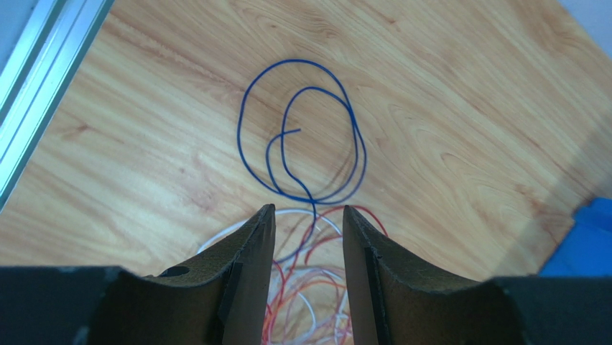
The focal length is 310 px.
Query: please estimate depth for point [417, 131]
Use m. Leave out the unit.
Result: 0.247
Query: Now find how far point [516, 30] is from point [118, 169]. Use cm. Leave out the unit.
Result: 31.6
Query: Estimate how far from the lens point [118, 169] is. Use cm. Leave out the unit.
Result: 21.3
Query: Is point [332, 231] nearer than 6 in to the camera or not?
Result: No.
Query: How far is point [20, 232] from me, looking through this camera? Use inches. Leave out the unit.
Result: 8.3
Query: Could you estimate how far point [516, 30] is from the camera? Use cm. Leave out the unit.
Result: 24.1
